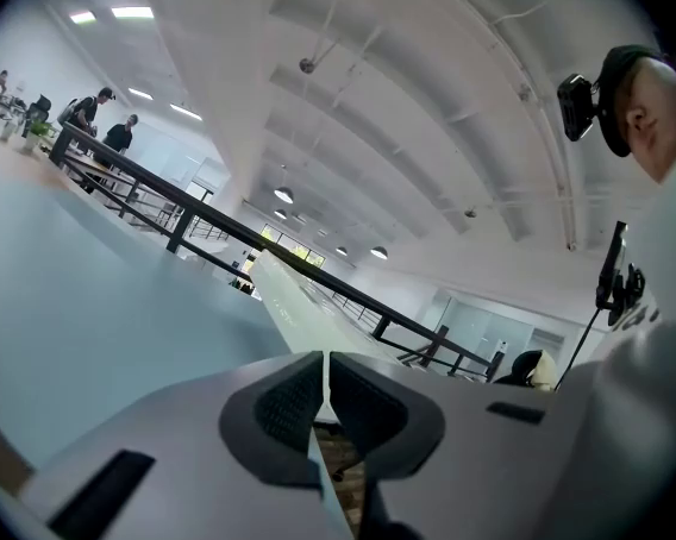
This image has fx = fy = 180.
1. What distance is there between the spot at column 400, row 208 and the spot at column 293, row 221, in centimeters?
around 374.3 centimeters
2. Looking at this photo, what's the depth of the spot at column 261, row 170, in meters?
around 5.004 meters
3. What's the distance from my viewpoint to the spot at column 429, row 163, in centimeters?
around 282.5 centimeters
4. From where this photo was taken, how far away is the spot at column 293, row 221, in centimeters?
around 627.5 centimeters
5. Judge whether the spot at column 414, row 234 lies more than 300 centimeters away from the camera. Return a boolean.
true
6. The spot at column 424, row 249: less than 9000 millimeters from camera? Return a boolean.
true
